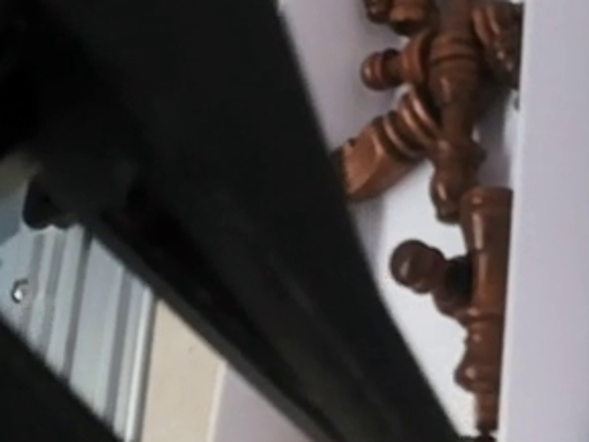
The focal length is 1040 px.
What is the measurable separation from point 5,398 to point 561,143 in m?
0.163

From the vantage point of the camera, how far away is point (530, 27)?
22.6 cm

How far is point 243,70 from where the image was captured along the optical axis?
0.323ft

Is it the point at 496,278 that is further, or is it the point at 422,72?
the point at 422,72

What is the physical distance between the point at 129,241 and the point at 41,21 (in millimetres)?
44

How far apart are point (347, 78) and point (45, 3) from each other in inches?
8.19

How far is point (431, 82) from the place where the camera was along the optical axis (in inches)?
10.44

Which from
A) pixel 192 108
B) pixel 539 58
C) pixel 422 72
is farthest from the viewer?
pixel 422 72

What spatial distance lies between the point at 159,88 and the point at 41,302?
1.044 ft

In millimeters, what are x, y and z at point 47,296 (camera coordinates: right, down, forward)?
(-94, 29, 396)

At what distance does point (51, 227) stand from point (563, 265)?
9.72 inches

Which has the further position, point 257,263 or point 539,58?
point 539,58

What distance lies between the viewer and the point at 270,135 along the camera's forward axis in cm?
9.9

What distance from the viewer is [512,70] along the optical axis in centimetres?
25.1

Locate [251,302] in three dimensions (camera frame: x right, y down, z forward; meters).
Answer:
(-0.004, 0.008, 0.104)

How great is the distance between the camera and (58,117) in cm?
11.1

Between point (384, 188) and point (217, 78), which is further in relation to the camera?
point (384, 188)

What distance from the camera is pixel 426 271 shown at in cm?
23.7

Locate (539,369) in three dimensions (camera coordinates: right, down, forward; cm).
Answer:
(4.9, 3.0, 20.5)

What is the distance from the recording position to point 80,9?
91 millimetres

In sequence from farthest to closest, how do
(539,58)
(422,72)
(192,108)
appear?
(422,72), (539,58), (192,108)

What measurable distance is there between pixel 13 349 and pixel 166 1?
0.034 meters

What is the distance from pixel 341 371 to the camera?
104mm
